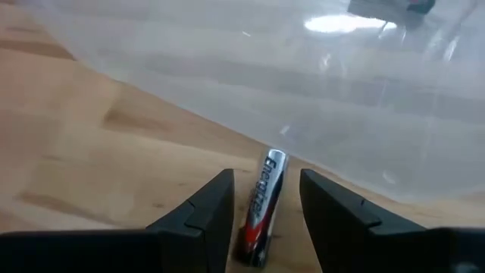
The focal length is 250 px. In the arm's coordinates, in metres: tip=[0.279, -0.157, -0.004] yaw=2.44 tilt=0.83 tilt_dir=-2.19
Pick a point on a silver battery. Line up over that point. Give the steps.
Silver battery: pixel (261, 199)
Where the gripper would land: (271, 179)
Offset right in the picture ≈ -0.005 m
Offset up in the picture ≈ -0.008 m
Picture right, in the arm's axes = (cos(yaw), sin(yaw)) = (cos(2.44), sin(2.44)) = (-0.764, 0.645)
Picture up, in the arm's axes = (-sin(yaw), cos(yaw)) = (-0.645, -0.764)
Move = offset right * picture right + offset up * picture up = -0.005 * (-0.764, 0.645) + (-0.008) * (-0.645, -0.764) = (0.009, 0.003) m
Target = tip + move = (0.279, -0.157) + (0.009, 0.003) = (0.288, -0.154) m
Length of the move = sqrt(0.009^2 + 0.003^2) = 0.009 m
Lined up to begin with (within 0.02 m)? 0.009 < 0.02, so yes
